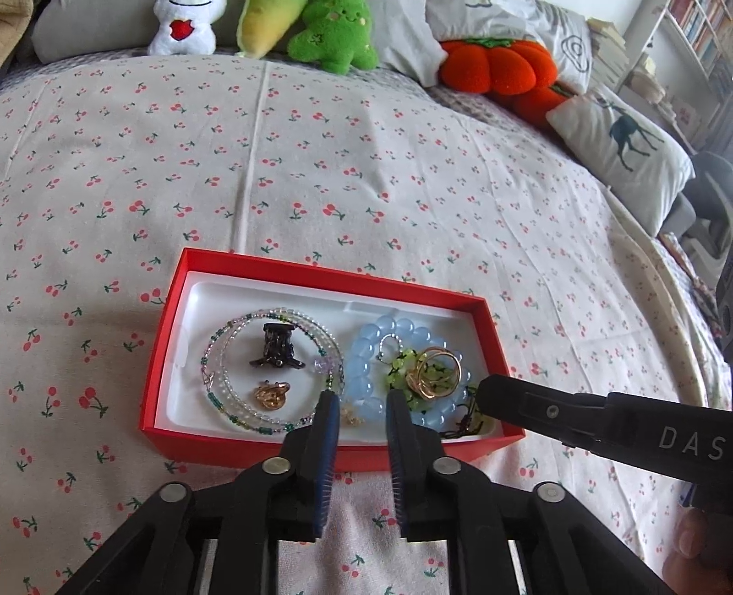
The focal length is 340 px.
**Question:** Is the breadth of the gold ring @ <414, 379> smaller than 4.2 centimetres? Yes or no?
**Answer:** yes

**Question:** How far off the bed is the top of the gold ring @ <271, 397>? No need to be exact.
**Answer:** ~3 centimetres

